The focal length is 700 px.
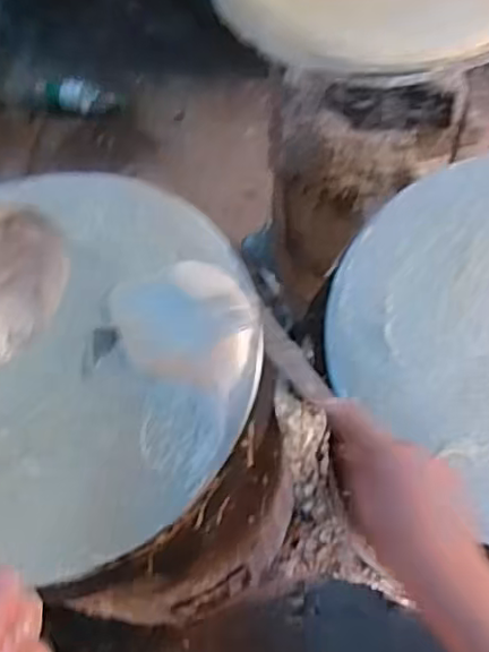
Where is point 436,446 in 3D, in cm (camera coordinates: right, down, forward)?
(15.4, 9.7, 54.3)

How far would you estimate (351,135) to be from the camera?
3.115ft

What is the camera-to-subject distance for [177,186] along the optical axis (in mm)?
1714

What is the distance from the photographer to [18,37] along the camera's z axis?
1963 millimetres

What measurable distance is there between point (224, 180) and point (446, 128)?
78.4 cm

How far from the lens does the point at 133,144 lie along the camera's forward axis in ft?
6.000

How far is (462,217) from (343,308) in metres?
0.138

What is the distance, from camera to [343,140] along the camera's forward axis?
0.948m

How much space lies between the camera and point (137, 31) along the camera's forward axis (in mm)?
2027

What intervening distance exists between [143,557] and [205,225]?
294 millimetres

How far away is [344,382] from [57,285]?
0.260 meters

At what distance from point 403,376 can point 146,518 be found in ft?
0.782

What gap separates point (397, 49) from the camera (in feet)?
2.363

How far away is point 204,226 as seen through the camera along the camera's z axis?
63.8 cm

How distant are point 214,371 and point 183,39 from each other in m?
1.656

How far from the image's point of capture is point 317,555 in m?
0.955

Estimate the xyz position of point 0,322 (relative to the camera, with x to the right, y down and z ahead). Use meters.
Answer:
(-0.142, 0.000, 0.417)

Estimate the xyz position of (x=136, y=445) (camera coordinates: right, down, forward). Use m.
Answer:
(-0.083, 0.094, 0.536)
